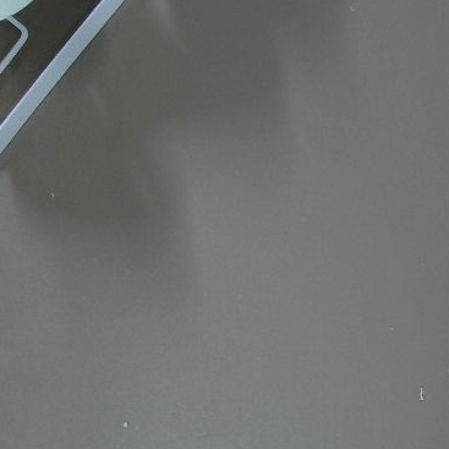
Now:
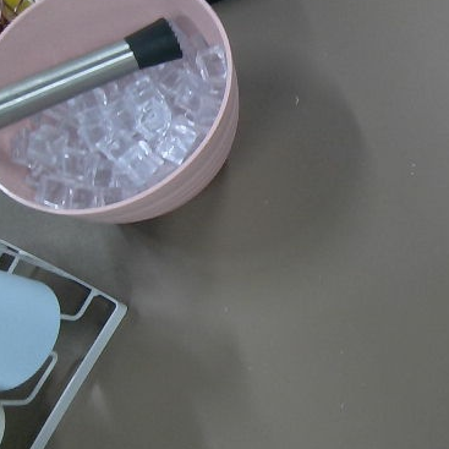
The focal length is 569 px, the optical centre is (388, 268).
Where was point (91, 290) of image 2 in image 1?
out of view
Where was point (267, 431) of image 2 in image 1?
[360, 89]
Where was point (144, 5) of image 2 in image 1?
out of view
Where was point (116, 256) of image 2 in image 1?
out of view
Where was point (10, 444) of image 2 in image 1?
[47, 29]
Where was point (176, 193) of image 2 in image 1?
out of view
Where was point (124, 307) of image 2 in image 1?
out of view
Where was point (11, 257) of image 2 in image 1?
out of view
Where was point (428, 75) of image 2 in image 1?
out of view
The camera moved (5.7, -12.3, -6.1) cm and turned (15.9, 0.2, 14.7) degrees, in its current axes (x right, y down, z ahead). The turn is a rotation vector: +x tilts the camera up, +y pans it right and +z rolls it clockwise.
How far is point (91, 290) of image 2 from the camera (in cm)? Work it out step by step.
Match in image 1: out of view, so can't triangulate
Depth by eye ≈ 45.1 cm
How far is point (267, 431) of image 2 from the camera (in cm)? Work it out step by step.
Match in image 1: (360, 89)
Lens distortion: small
Without the rotation = (360, 89) rotated by (-15.9, -0.2, -14.7) degrees = (336, 263)
Shift in y = 263 − 431 = -168 px
Pixels from centre = 263 − 268 = -5 px
Depth = (focal length × move down − pixels from centre × move ahead) ÷ shift = (569 × (-12.3) − (-5) × (-6.1)) ÷ (-168) = (-6998.7 − 30.5) ÷ (-168) = -7029.2 ÷ (-168) = 41.8 cm
